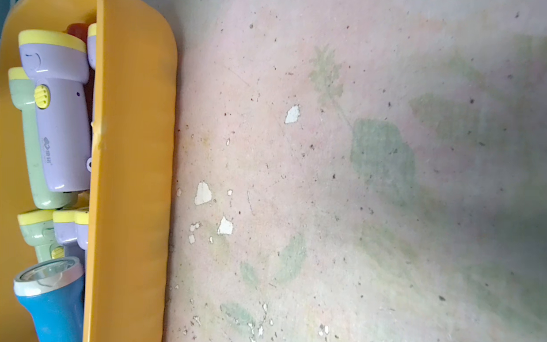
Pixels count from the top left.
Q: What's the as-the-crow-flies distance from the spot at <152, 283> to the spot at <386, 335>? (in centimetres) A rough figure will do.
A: Close to 19 cm.
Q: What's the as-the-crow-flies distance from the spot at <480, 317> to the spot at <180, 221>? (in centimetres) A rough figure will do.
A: Close to 22 cm.
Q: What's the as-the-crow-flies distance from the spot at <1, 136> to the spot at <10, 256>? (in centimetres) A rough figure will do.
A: Close to 13 cm.
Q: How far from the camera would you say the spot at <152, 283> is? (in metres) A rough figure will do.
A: It's 0.25 m away.
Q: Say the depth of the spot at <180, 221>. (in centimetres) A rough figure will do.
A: That's 26 cm.
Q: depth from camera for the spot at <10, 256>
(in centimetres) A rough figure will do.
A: Its depth is about 35 cm.
